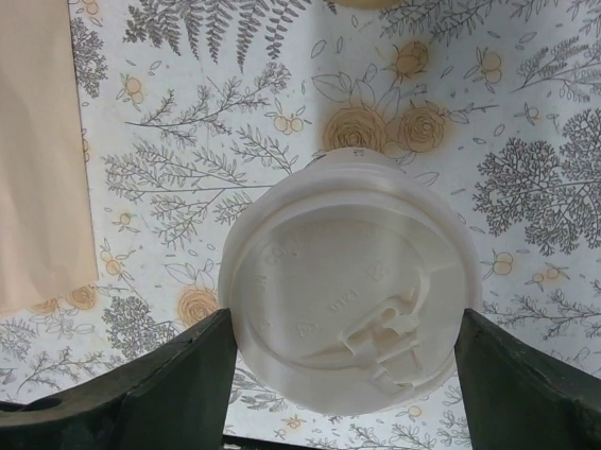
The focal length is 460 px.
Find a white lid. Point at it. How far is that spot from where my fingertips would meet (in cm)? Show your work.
Where the fingertips would meet: pixel (345, 316), depth ≈ 14.9 cm
White lid: pixel (348, 275), depth ≈ 13.9 cm
Ahead = object depth - fingertip depth = 13.9 - 14.9 = -1.0 cm
Right of the fingertips ≈ 0.1 cm
Down from the fingertips ≈ -1.4 cm
Straight-line distance = √(ahead² + right² + down²) = √((-1.0)² + 0.1² + (-1.4)²) = 1.7 cm
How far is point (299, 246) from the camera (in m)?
0.135
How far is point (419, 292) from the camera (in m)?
0.140
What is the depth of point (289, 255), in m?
0.136
